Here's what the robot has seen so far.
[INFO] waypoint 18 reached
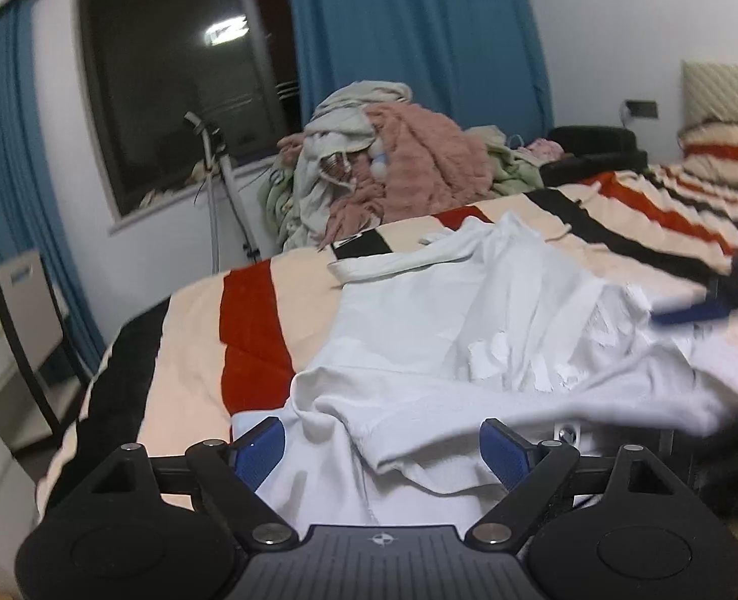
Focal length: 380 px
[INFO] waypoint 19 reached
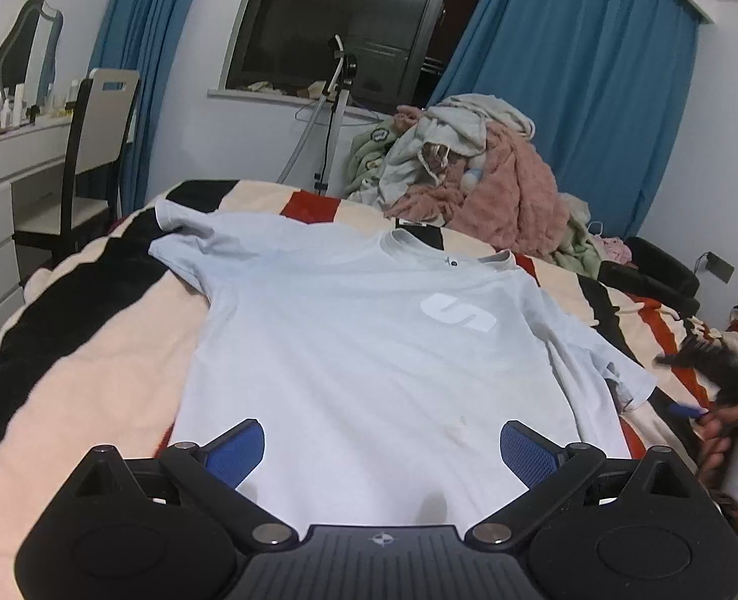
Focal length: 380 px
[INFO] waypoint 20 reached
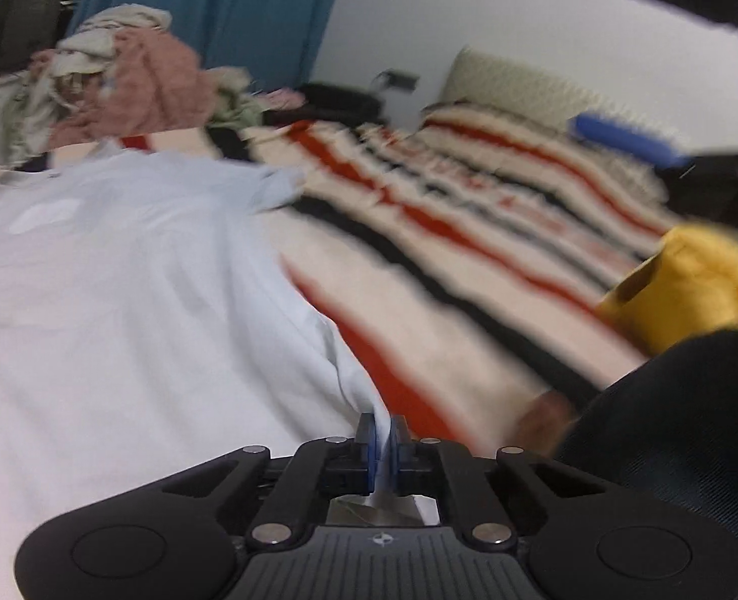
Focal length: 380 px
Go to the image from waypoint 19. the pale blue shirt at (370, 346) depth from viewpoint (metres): 0.4
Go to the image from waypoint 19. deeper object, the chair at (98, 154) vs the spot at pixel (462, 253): chair at (98, 154)
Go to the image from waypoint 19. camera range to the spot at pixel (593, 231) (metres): 1.8
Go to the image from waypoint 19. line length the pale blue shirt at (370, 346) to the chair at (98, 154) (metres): 1.2
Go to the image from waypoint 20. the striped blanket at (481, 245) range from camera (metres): 0.5
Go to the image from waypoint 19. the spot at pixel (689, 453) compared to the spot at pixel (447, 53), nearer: spot at pixel (689, 453)
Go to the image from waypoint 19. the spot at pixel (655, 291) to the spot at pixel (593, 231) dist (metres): 0.7
